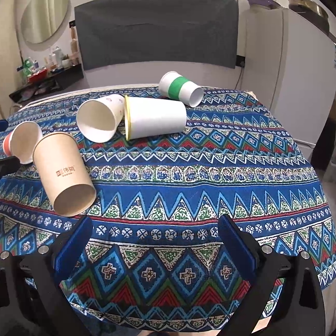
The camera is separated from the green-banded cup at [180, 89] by 0.33m.
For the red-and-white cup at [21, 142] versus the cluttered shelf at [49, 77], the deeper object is the cluttered shelf.
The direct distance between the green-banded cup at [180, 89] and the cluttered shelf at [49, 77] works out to 1.09m.
